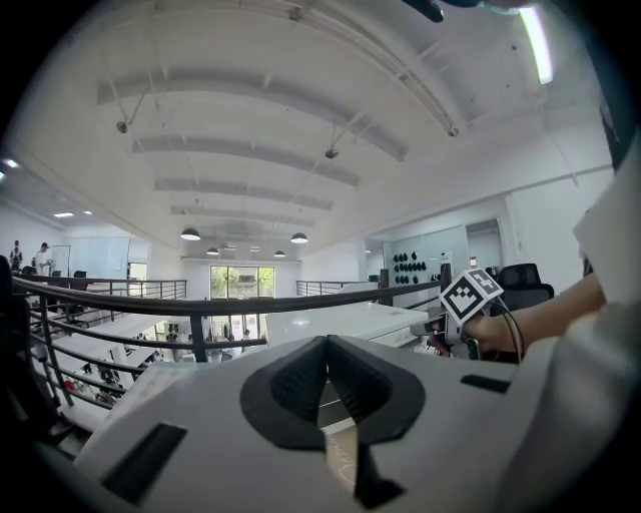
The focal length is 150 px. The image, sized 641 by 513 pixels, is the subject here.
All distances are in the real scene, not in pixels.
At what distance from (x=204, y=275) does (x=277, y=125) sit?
569.5cm

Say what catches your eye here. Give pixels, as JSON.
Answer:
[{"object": "vaulted ceiling", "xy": [249, 121]}]

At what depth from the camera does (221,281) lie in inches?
204.12

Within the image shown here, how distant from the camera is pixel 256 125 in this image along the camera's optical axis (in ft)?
6.647

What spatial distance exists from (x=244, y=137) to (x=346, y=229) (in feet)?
11.065

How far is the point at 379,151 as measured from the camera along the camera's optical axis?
2.512 meters

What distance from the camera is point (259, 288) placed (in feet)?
18.287

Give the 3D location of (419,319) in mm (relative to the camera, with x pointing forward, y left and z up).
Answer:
(350, -260, -166)

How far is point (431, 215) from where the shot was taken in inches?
90.09

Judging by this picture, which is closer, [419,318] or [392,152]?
[419,318]

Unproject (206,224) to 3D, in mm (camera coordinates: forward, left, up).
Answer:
(4748, 4291, 1210)

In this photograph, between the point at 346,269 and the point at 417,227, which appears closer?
the point at 417,227

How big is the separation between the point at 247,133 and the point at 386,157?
2787 mm

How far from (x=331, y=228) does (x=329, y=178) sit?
1.820m

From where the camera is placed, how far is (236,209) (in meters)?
4.503

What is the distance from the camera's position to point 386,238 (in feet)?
15.631

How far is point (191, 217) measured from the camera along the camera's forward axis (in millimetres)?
4157

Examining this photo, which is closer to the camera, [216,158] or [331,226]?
[216,158]
